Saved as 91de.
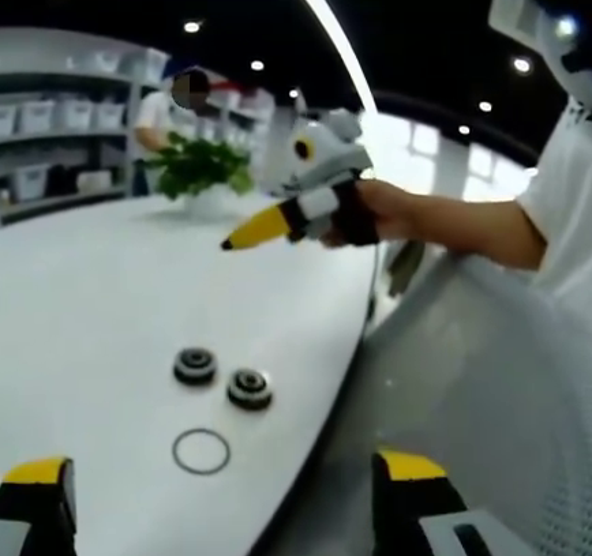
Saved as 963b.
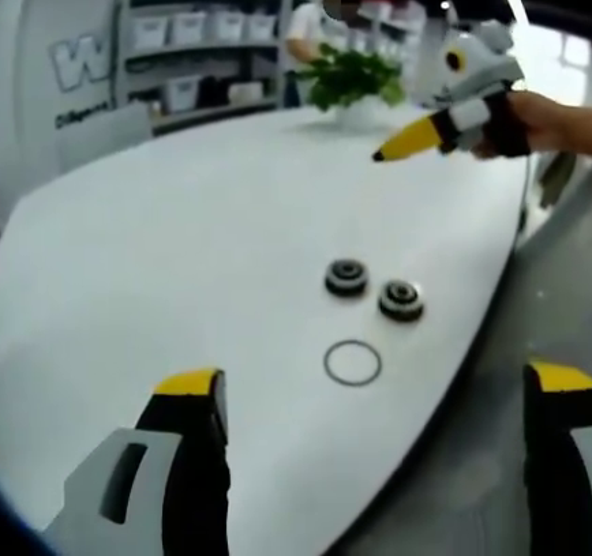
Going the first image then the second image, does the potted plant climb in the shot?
yes
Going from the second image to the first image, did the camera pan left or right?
right
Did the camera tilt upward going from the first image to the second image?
no
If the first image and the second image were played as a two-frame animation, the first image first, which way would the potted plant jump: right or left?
right
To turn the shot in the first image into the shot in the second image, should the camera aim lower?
yes
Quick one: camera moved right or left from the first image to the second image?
left
